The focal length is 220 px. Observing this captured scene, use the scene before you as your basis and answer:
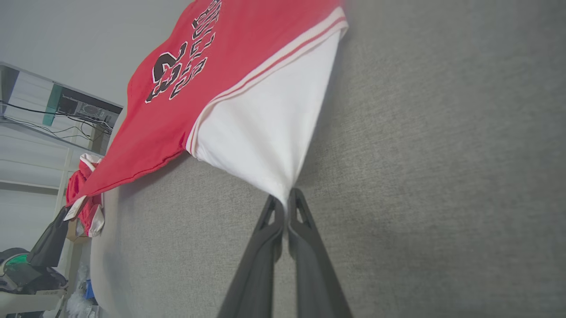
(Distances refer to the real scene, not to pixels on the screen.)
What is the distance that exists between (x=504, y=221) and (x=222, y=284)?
0.164m

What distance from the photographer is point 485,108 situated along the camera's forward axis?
0.279ft

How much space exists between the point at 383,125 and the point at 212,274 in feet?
0.517

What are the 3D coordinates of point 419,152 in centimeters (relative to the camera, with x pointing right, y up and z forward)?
(6.1, 0.2, 9.7)

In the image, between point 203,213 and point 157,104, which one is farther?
point 157,104

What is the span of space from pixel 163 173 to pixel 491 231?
26.1 cm

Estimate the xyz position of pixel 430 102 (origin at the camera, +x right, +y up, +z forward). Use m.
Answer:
(0.066, 0.025, 0.098)

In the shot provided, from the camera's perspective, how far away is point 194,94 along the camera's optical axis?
204mm

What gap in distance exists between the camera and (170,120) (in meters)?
0.213

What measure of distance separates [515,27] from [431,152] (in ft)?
0.197

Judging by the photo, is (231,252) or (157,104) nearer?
(231,252)

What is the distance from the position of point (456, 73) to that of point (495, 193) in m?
0.052

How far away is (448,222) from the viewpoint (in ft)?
0.284

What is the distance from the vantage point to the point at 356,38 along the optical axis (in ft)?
0.417

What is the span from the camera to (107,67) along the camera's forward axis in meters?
0.793

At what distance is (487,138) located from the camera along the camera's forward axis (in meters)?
0.083

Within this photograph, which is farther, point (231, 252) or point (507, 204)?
point (231, 252)

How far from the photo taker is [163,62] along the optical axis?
0.303 m

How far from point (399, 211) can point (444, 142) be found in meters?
0.035

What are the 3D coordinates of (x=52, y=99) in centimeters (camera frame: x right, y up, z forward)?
(-113.8, 29.0, 102.8)

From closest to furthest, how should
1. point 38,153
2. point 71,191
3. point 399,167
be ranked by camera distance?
point 399,167 → point 71,191 → point 38,153

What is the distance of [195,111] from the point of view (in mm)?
190

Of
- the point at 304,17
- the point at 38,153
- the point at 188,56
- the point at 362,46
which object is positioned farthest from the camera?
the point at 38,153
